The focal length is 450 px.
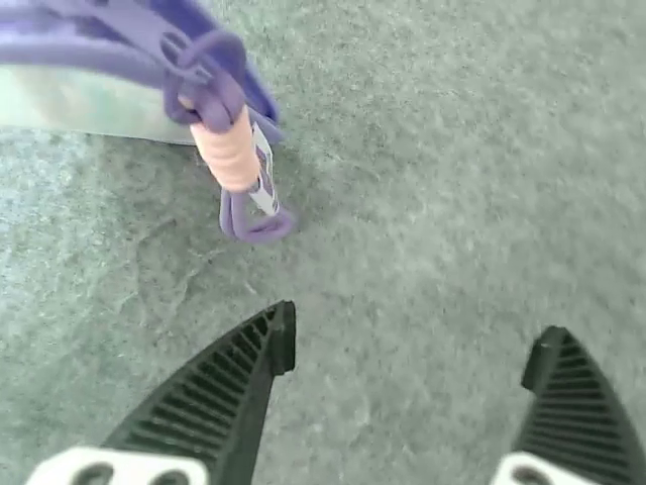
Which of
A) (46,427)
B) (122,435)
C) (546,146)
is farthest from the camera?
(546,146)

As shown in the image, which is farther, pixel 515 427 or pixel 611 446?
pixel 515 427

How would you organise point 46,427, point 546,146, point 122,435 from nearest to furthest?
point 122,435, point 46,427, point 546,146

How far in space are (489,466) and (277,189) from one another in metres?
0.198

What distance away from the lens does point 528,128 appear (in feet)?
0.951

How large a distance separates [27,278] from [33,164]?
0.220 ft

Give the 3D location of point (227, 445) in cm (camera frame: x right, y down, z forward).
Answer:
(-1.9, 3.6, 8.1)

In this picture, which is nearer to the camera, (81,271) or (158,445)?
(158,445)

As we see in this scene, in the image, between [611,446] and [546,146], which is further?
[546,146]

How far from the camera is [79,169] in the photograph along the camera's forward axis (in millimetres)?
269

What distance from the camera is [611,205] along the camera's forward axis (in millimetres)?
285

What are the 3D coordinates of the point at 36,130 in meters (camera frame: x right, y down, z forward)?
(-0.176, -0.067, 0.271)

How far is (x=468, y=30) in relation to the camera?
0.299 m

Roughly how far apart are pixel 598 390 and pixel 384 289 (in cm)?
17.3

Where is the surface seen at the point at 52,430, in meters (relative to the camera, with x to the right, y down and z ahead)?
(-0.151, 0.101, 0.244)

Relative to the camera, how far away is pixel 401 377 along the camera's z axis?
0.260 meters

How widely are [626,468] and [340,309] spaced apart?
0.630 ft

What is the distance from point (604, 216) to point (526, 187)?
0.051 meters

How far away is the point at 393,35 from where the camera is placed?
0.969 ft

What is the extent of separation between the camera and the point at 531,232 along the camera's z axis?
0.279 m

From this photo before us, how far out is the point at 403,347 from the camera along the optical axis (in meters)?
0.263

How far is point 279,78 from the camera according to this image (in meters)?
0.286

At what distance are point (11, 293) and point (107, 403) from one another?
82 millimetres
